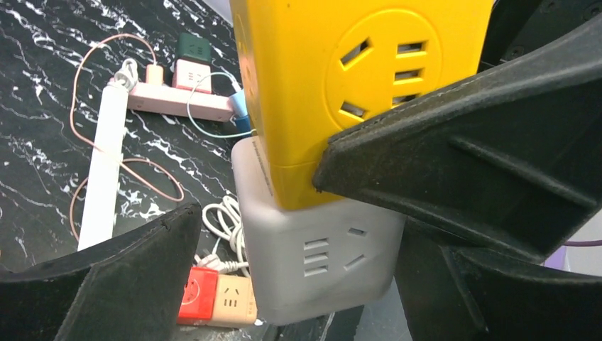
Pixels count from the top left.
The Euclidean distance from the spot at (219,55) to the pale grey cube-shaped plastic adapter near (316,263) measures 68.9 centimeters.
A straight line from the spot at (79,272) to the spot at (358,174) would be 6.8 centimeters long.
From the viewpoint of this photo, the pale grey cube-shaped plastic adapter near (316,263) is 10.0 centimeters away.
